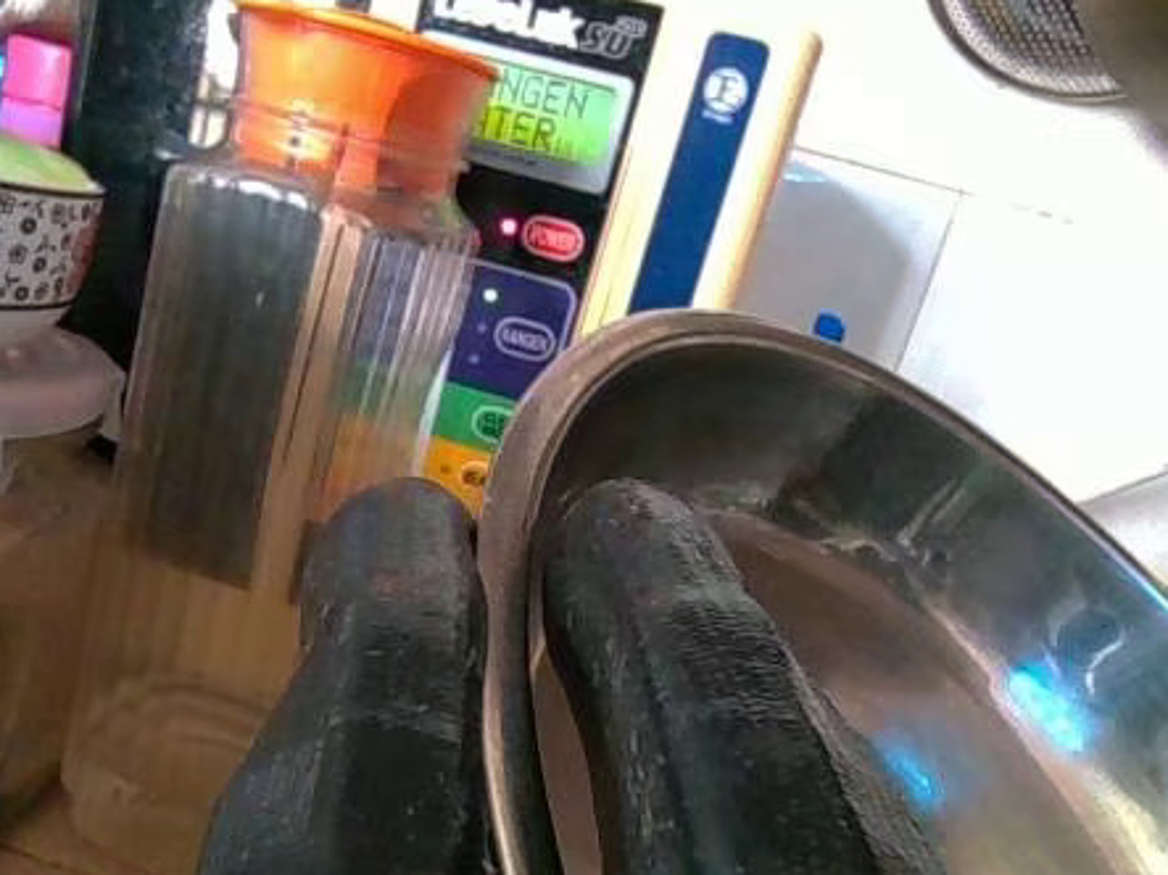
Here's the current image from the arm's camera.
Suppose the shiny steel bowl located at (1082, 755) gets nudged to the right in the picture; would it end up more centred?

No.

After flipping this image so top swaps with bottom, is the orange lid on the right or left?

Left.

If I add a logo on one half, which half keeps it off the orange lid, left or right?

Right.

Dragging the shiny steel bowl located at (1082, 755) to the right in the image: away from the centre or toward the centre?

Away from the centre.

